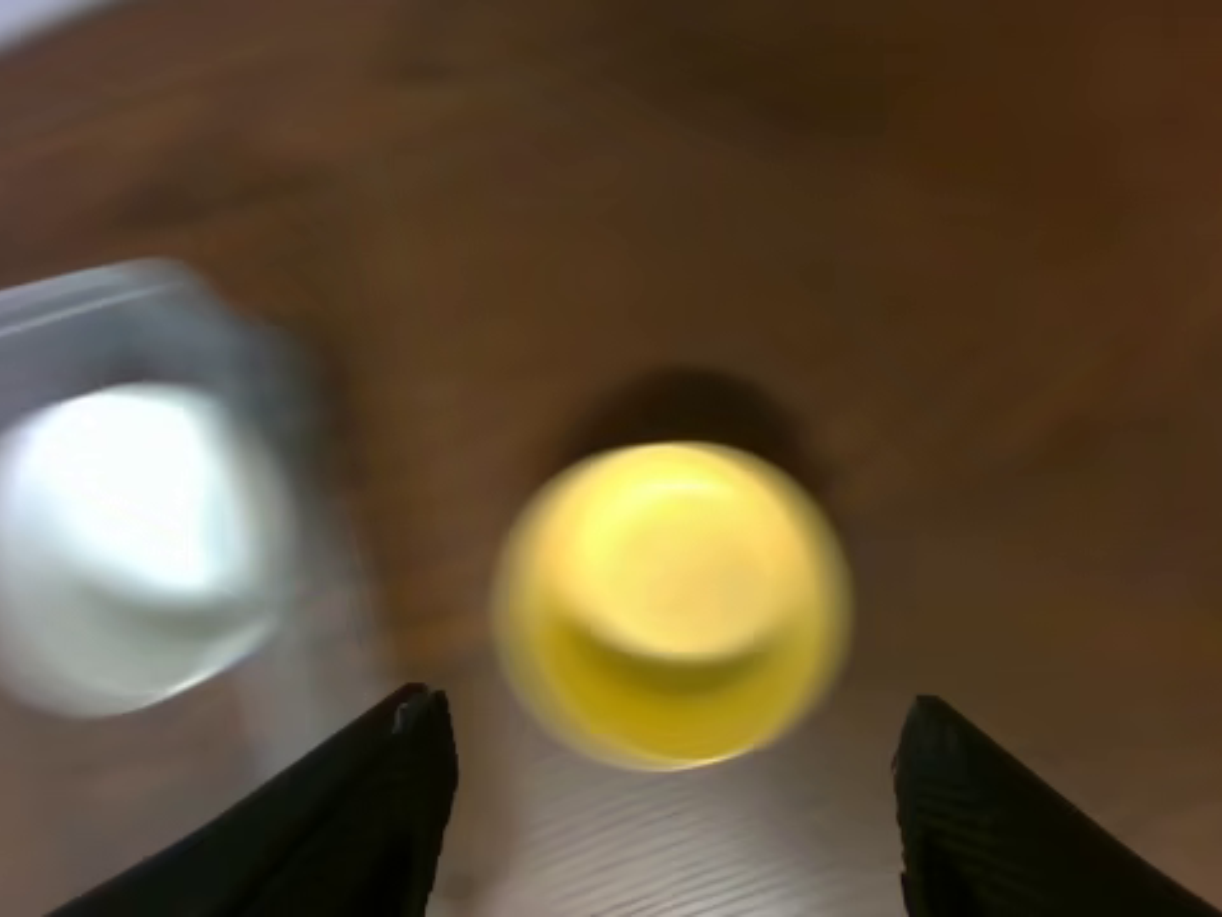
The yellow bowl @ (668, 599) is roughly 15.1 centimeters across.
